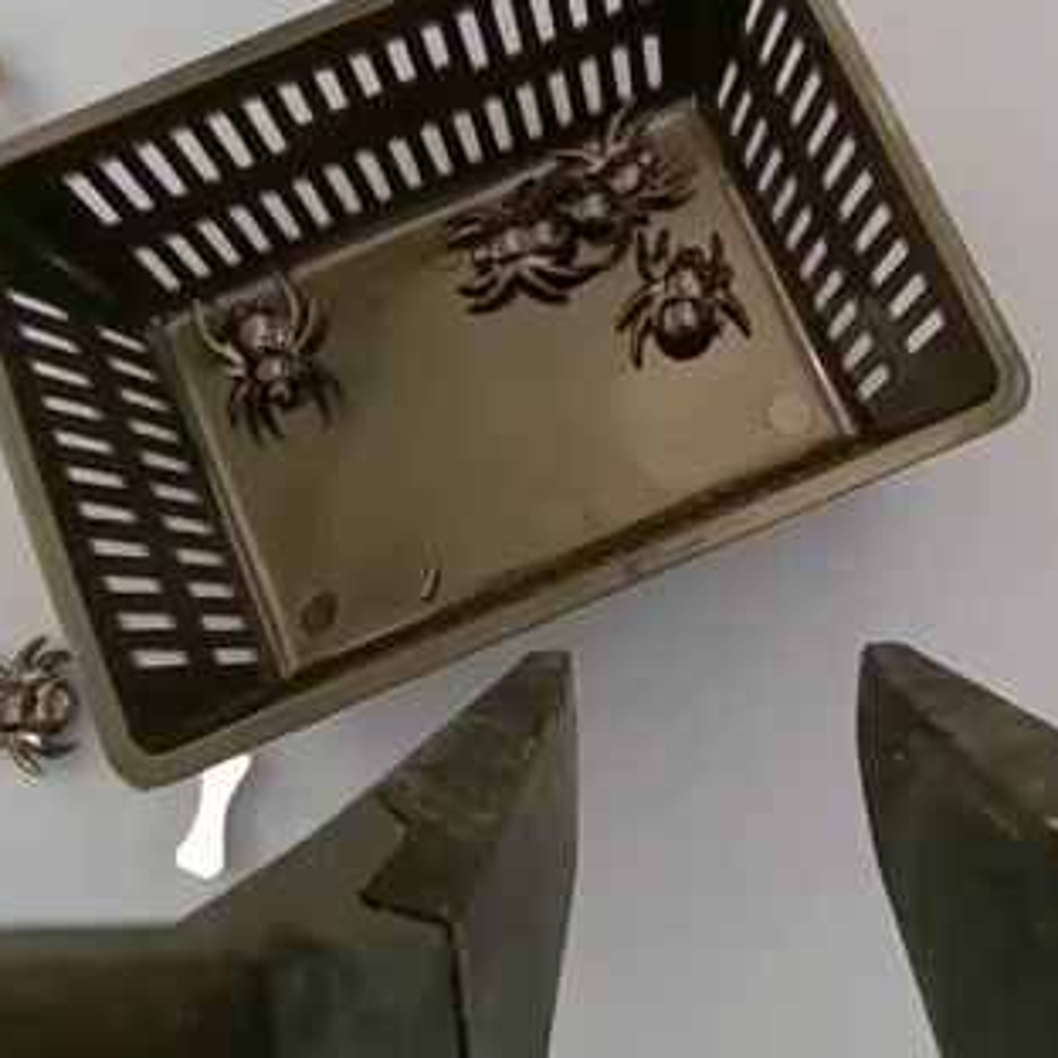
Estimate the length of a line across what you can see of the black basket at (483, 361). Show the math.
Actual span: about 15.5 cm
Edges: (19, 491), (899, 126)
Span in the image = sqrt((899 - 19)^2 + (491 - 126)^2) = 953 px
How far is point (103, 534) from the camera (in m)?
0.189
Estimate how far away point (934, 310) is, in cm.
18.4
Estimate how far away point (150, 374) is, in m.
0.227
